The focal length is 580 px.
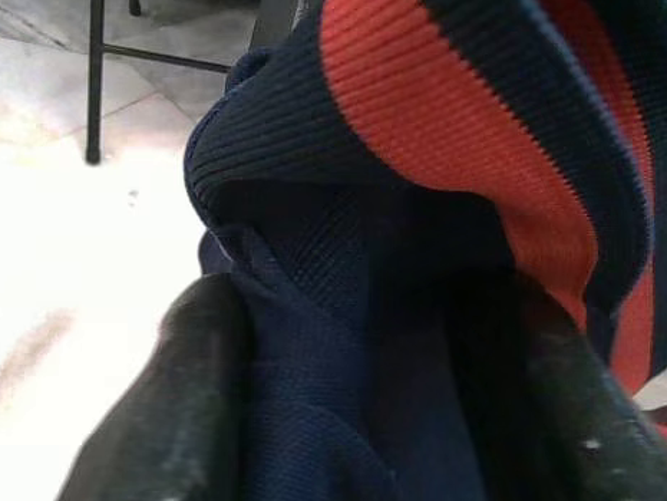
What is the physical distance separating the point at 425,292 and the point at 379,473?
28mm

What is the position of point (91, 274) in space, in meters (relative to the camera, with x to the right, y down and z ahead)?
(-0.359, 0.037, 0.833)

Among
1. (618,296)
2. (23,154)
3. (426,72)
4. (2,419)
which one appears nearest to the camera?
(426,72)

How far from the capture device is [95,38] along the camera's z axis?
0.871 meters

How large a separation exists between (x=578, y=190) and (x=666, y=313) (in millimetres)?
48

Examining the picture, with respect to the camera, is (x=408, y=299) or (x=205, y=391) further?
(x=408, y=299)

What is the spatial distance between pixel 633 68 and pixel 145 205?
0.920 metres

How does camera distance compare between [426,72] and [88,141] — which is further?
[88,141]

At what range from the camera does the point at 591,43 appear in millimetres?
65

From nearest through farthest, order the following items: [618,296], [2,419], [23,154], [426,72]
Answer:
[426,72] → [618,296] → [2,419] → [23,154]

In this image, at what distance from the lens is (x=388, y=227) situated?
8.2 cm

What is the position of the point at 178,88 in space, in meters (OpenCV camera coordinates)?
(-0.290, -0.301, 1.079)

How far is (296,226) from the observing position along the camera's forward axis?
0.080 m

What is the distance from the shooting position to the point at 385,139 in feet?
0.201

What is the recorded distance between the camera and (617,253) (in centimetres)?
7.3

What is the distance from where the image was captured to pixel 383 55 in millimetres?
59

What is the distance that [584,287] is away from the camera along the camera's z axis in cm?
8.2

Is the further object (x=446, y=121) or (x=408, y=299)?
(x=408, y=299)

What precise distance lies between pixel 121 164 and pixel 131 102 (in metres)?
0.144

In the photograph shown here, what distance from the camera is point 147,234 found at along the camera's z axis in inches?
35.19

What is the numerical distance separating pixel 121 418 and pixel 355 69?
1.76 inches

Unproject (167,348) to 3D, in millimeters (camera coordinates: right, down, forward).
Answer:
(-21, 13, 72)
